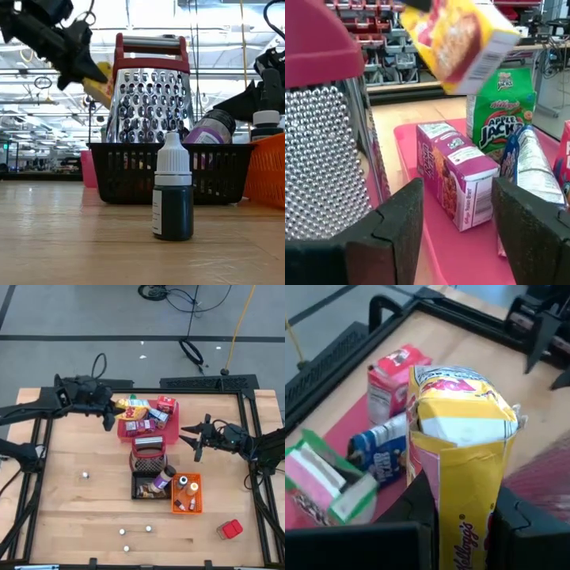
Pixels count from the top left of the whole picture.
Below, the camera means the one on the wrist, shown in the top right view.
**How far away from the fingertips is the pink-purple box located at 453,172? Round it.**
14 cm

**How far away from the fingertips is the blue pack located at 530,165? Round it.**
14 cm

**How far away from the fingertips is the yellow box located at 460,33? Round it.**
16 cm

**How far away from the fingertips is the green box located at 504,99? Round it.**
21 cm

